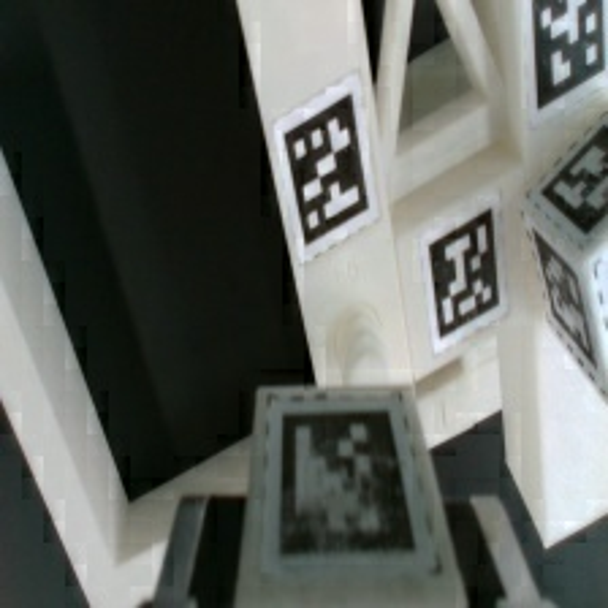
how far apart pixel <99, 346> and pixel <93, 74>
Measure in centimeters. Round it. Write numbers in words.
nine centimetres
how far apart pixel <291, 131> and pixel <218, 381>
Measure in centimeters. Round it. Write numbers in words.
sixteen centimetres
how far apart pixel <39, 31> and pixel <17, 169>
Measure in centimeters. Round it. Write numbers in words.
four centimetres
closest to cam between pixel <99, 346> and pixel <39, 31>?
pixel <39, 31>
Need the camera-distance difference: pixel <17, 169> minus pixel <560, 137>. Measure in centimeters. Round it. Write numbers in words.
nine centimetres
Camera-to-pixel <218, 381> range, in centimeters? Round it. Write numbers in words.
twenty-six centimetres
